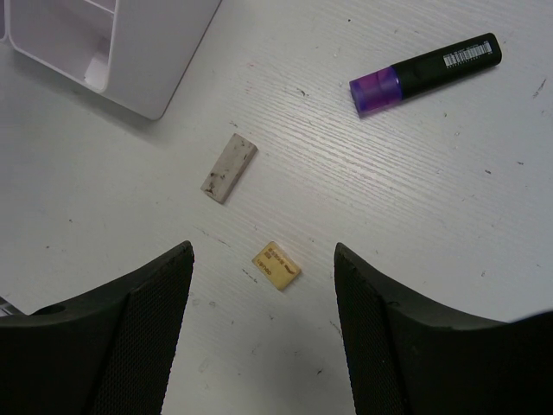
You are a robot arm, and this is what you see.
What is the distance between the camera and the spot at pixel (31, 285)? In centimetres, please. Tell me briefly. In this image, the depth of the spot at pixel (31, 285) is roughly 31.9 cm.
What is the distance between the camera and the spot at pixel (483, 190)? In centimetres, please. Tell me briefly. In this image, the depth of the spot at pixel (483, 190) is roughly 24.4 cm.
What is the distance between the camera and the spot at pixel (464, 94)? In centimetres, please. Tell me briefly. In this image, the depth of the spot at pixel (464, 94) is roughly 24.9 cm.
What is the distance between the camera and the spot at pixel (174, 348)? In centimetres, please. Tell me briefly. In this image, the depth of the spot at pixel (174, 348) is roughly 12.4 cm.
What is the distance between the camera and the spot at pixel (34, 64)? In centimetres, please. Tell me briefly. In this image, the depth of the spot at pixel (34, 64) is roughly 32.6 cm.
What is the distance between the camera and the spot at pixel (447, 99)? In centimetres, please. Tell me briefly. In this image, the depth of the spot at pixel (447, 99) is roughly 25.1 cm.
